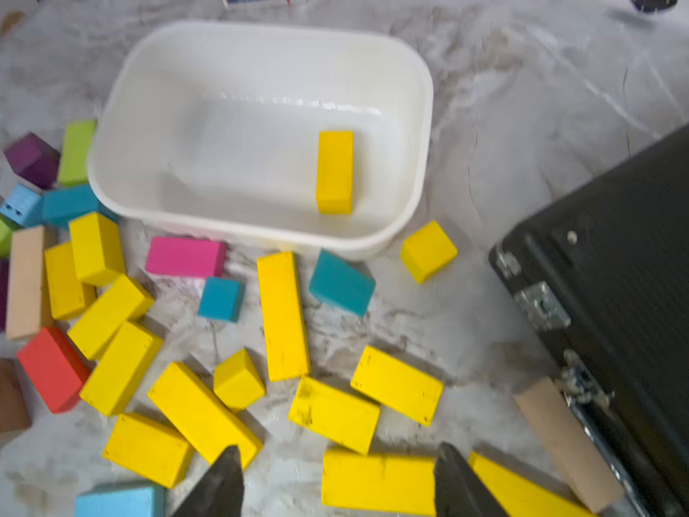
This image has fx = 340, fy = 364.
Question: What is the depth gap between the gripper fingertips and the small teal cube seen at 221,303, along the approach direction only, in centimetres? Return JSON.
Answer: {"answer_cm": 16.5}

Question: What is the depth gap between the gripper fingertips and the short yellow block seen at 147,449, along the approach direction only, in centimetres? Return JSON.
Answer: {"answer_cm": 10.0}

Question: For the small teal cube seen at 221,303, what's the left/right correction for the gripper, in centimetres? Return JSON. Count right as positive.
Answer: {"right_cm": -9.5}

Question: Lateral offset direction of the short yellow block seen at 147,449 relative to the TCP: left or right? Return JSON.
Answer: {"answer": "left"}

